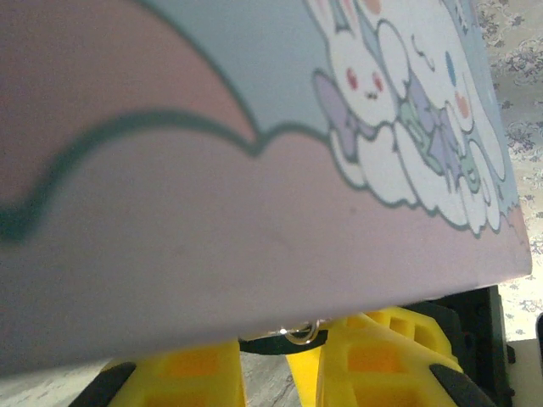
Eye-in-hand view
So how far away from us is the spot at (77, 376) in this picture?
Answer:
Roughly 12.4 cm
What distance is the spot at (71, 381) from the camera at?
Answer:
Roughly 12.3 cm
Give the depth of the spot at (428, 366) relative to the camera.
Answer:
Roughly 6.1 cm
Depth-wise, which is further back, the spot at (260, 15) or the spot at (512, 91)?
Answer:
The spot at (512, 91)
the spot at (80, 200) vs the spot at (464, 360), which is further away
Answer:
The spot at (464, 360)
